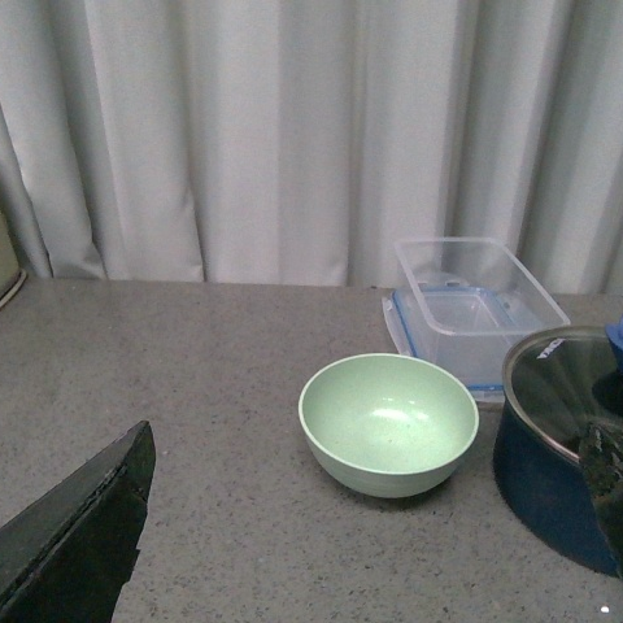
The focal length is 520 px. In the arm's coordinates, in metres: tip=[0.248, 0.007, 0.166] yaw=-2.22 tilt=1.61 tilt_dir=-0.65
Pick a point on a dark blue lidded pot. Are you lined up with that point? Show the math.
Dark blue lidded pot: at (543, 499)
Where the gripper would land if lowered straight down: below the image
Gap right in the image ≈ 0.141 m
Gap up in the image ≈ 0.172 m
Image right, in the arm's axes = (cos(yaw), sin(yaw)) = (cos(-2.22), sin(-2.22)) = (-0.605, -0.797)
Image up, in the arm's axes = (-sin(yaw), cos(yaw)) = (0.797, -0.605)
Move = gap right × image right + gap up × image up = 0.141 × (-0.605, -0.797) + 0.172 × (0.797, -0.605) = (0.052, -0.216) m
New position = tip + move = (0.248, 0.007) + (0.052, -0.216) = (0.300, -0.209) m
Distance to move = √(0.052² + (-0.216)²) = 0.222 m
Lined up (within 0.02 m)? 0.222 ≥ 0.02, so no
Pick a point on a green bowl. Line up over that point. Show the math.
Green bowl: at (388, 422)
Where the gripper would land if lowered straight down: below the image
Gap right in the image ≈ 0.050 m
Gap up in the image ≈ 0.279 m
Image right, in the arm's axes = (cos(yaw), sin(yaw)) = (cos(-2.22), sin(-2.22)) = (-0.605, -0.797)
Image up, in the arm's axes = (-sin(yaw), cos(yaw)) = (0.797, -0.605)
Move = gap right × image right + gap up × image up = 0.050 × (-0.605, -0.797) + 0.279 × (0.797, -0.605) = (0.192, -0.209) m
New position = tip + move = (0.248, 0.007) + (0.192, -0.209) = (0.440, -0.202) m
Distance to move = √(0.192² + (-0.209)²) = 0.284 m
Lined up before moving (within 0.02 m)? 0.284 ≥ 0.02, so no
